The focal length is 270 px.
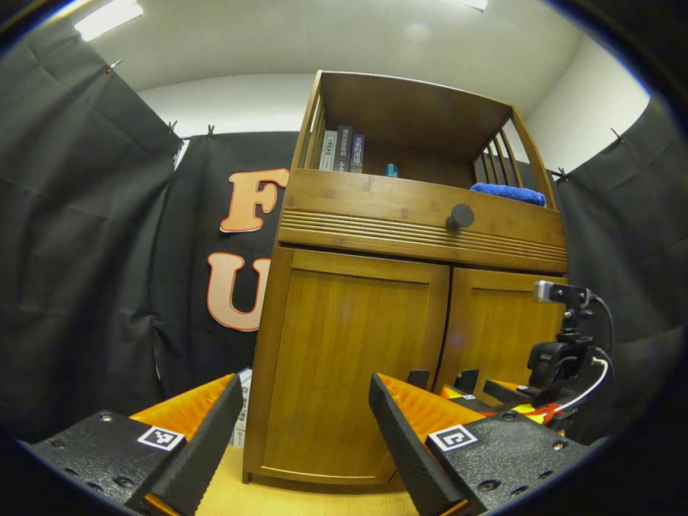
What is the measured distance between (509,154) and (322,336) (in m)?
0.75

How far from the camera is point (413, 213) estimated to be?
40.7 centimetres

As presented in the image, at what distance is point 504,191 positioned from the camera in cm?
45.3

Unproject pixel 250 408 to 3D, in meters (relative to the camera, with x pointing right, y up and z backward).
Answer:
(-0.136, -0.271, -0.326)

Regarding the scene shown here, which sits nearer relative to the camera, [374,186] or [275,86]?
[374,186]

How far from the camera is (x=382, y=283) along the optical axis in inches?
14.90

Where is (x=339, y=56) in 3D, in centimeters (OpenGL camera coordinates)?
(5.3, 195.3, -159.6)

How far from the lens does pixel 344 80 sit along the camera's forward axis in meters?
0.59

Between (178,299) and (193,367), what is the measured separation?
13.25 inches

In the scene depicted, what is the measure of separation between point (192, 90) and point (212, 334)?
263.1 centimetres

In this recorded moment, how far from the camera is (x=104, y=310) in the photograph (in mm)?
597

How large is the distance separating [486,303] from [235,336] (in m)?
0.85

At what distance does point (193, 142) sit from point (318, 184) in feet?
3.63

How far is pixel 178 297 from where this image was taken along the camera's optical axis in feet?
2.90

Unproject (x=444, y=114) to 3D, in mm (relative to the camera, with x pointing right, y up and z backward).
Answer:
(338, 503, -662)

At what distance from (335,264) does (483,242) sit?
0.834 feet

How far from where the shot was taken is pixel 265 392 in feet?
1.09

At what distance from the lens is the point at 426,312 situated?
0.37 metres

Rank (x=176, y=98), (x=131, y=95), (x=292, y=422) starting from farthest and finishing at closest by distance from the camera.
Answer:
(x=176, y=98), (x=131, y=95), (x=292, y=422)

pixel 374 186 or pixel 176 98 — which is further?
pixel 176 98

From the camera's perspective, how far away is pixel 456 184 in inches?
33.26

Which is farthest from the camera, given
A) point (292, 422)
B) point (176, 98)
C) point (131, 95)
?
point (176, 98)
